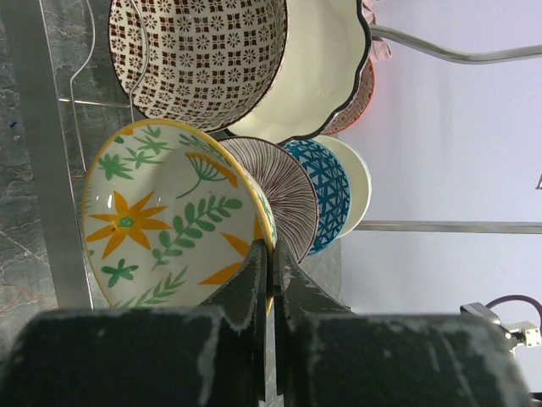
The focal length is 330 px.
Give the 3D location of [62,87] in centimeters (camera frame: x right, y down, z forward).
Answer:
(-13.8, -7.4, 21.1)

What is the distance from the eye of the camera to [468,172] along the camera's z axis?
0.680m

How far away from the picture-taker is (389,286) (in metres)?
0.784

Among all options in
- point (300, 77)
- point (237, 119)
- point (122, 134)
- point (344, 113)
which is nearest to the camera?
point (122, 134)

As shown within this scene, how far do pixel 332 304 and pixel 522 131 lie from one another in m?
0.738

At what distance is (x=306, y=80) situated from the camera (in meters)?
0.266

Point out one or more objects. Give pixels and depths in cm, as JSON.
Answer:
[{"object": "floral bowl", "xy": [162, 220], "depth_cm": 18.8}]

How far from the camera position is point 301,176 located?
0.242 meters

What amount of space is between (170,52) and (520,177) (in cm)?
69.6

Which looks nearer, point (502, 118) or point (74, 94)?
point (74, 94)

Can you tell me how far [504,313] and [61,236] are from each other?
2.676ft

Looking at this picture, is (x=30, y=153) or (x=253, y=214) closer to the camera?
(x=253, y=214)

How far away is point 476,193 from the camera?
0.679 m

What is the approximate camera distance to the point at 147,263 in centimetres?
18.9

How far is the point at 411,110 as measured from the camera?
71.2 cm

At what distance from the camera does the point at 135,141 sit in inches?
6.50

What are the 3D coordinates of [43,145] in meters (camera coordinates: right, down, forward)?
(-0.144, -0.036, 0.202)
